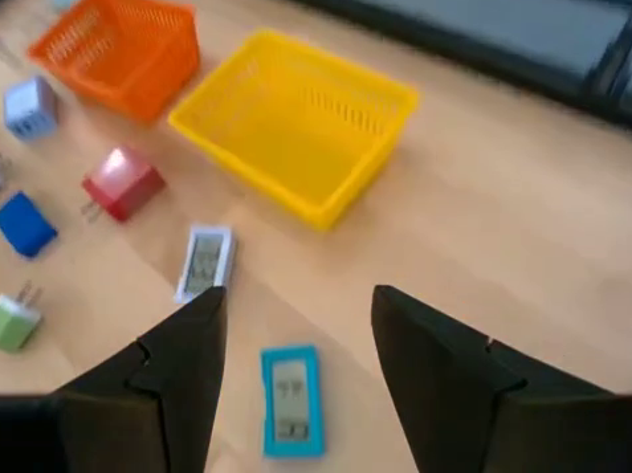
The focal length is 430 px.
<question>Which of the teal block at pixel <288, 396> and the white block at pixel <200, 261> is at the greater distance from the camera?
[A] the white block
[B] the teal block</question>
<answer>A</answer>
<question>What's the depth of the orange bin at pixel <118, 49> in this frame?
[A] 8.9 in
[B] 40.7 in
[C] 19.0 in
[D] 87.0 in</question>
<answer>C</answer>
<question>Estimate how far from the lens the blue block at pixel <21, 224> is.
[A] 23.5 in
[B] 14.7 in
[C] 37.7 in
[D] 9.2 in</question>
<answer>B</answer>
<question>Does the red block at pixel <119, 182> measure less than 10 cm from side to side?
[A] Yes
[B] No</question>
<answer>A</answer>
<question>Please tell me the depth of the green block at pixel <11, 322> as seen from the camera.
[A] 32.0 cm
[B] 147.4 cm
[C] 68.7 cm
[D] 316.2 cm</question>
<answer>A</answer>
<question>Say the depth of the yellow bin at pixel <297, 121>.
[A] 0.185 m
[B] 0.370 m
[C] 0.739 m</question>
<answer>B</answer>
